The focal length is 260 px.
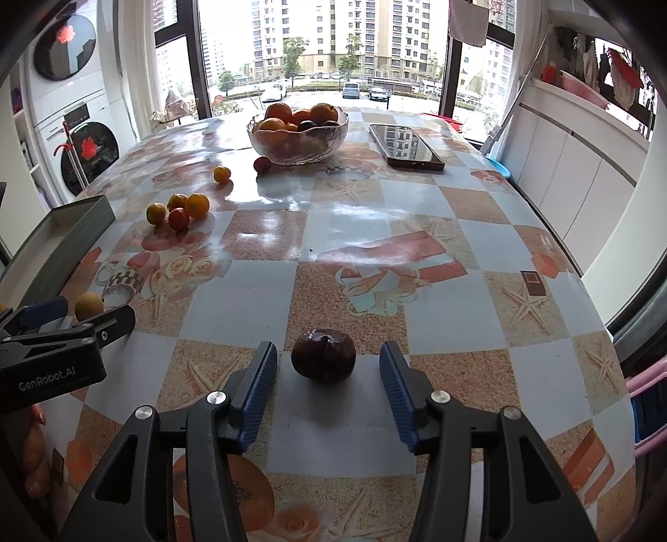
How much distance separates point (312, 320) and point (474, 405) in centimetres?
10.0

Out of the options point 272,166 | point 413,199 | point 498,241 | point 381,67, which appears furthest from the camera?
point 381,67

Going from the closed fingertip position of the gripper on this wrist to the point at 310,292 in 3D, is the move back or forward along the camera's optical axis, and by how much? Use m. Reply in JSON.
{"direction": "forward", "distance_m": 0.024}

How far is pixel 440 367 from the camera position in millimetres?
121

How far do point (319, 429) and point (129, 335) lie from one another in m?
0.13

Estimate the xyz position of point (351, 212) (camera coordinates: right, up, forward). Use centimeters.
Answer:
(2.0, 6.0, 20.6)

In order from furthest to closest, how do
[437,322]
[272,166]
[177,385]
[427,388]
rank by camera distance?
1. [272,166]
2. [437,322]
3. [177,385]
4. [427,388]

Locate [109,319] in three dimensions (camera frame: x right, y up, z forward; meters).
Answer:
(-0.130, -0.020, 0.112)

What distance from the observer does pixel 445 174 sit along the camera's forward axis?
0.26 metres

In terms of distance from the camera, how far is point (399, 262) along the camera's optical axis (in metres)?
0.17

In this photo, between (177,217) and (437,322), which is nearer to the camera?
(437,322)

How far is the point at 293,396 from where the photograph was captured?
0.372 feet

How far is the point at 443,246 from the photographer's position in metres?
0.18

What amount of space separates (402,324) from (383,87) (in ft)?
11.57

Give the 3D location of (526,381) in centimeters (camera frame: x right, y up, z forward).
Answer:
(11.6, -5.6, 10.8)

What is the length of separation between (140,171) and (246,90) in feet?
10.14

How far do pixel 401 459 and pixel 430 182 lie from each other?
10.11 inches

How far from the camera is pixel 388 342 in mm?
116

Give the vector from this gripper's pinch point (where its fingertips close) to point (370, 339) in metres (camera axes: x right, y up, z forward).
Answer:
(0.022, 0.008, 0.004)

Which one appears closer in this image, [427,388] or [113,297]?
[427,388]

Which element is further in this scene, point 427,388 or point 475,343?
point 475,343

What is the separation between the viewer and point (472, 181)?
9.99 inches

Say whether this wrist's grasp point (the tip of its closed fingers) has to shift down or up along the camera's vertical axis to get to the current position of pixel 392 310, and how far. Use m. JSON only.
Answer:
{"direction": "up", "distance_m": 0.022}

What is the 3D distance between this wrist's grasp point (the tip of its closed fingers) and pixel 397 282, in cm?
6.4

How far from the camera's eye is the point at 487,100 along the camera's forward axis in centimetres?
125.6

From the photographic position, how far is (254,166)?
25.4 centimetres
